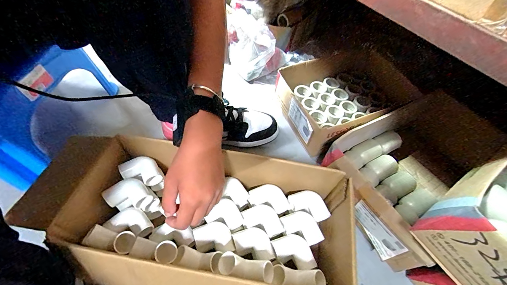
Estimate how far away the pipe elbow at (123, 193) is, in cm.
35.7
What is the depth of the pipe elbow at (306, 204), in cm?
39.6
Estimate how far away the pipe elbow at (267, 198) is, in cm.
41.0
